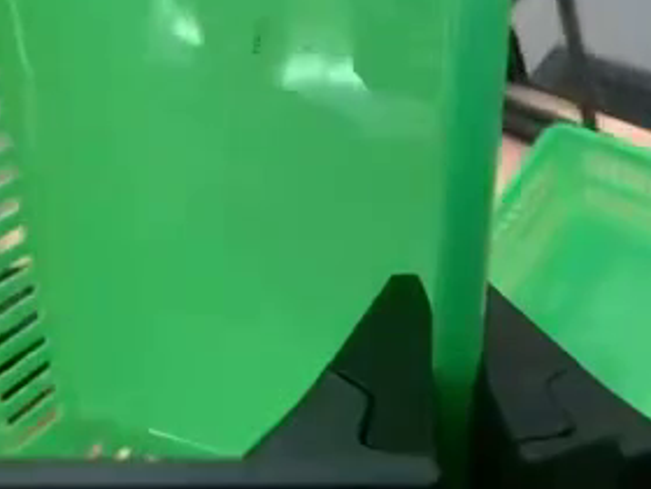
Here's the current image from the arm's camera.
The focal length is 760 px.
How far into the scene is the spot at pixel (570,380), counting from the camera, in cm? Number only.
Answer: 7.2
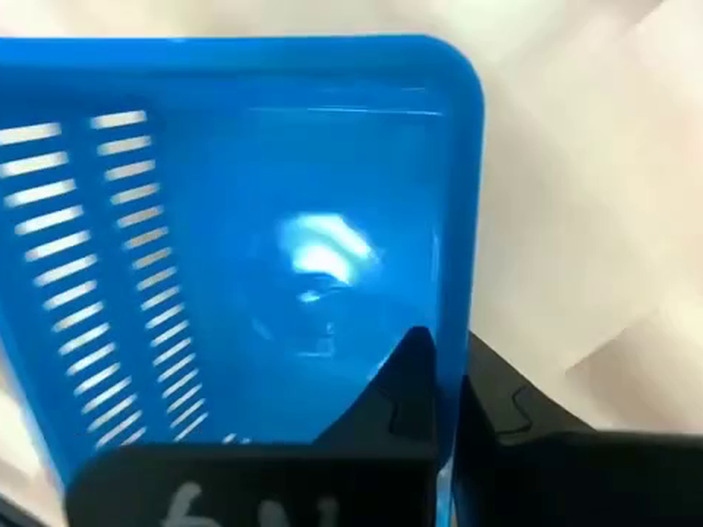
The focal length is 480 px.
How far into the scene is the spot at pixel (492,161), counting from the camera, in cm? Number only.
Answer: 14.7
